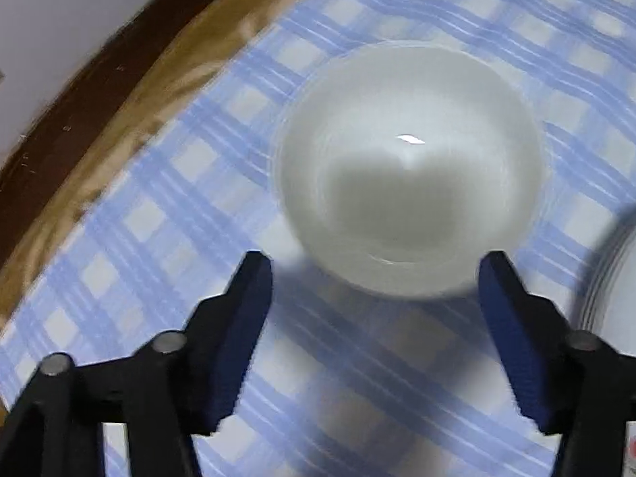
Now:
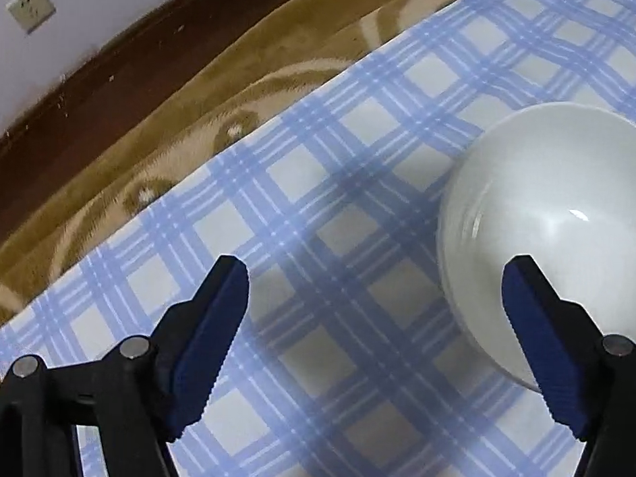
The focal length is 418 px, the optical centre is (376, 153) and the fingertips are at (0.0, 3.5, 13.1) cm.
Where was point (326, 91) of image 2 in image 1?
[211, 88]
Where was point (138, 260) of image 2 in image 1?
[87, 259]
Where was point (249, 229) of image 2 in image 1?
[163, 213]
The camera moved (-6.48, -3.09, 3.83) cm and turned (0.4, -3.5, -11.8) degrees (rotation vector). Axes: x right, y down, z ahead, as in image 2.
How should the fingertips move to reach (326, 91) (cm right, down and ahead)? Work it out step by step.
In image 1: (211, 88)
Lens distortion: too large to triangulate
Estimated depth ≈ 28.2 cm
Right of the camera = (x - centre x) × depth / focal length = (326 - 376) × 28.2 / 418 = -3.4 cm
Down from the camera = (y - centre y) × depth / focal length = (91 - 153) × 28.2 / 418 = -4.2 cm
Offset = (right, down, depth) - fingertips = (-3.4, -4.2, 28.2) - (0.0, 3.5, 13.1) = (-3.4, -7.7, 15.1) cm
Between the fingers? no
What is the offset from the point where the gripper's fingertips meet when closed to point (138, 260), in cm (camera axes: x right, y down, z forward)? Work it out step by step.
In image 1: (87, 259)
Lens distortion: too large to triangulate
Estimated depth ≈ 22.3 cm
Right of the camera ≈ -14.8 cm
Down from the camera ≈ 6.7 cm
Offset = (right, down, depth) - fingertips = (-14.8, 6.7, 22.3) - (0.0, 3.5, 13.1) = (-14.8, 3.2, 9.2) cm
Between the fingers? no
